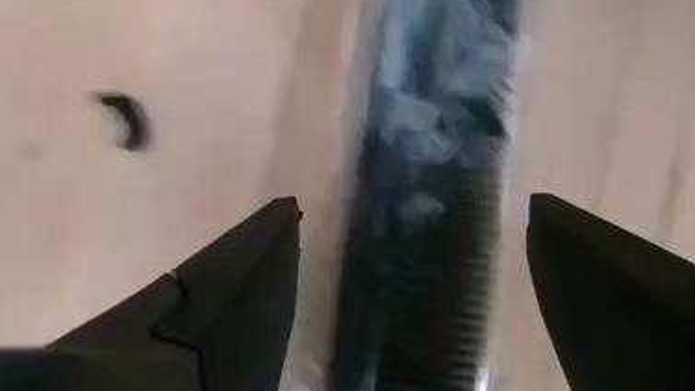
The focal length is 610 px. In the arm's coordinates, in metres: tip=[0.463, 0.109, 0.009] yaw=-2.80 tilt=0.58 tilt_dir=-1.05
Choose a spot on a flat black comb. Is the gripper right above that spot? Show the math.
Flat black comb: at (429, 95)
Going straight down, the gripper lands at: (425, 220)
Error right in the picture ~ 0.001 m
Error up in the picture ~ 0.024 m
Picture right, in the arm's axes = (cos(yaw), sin(yaw)) = (cos(-2.80), sin(-2.80)) = (-0.942, -0.335)
Picture up, in the arm's axes = (-sin(yaw), cos(yaw)) = (0.335, -0.942)
Move = error right * picture right + error up * picture up = 0.001 * (-0.942, -0.335) + 0.024 * (0.335, -0.942) = (0.007, -0.023) m
New position = tip + move = (0.463, 0.109) + (0.007, -0.023) = (0.470, 0.086) m
Distance to move = sqrt(0.007**2 + (-0.023)**2) = 0.024 m
Lined up (within 0.02 m)? 0.024 >= 0.02, so no
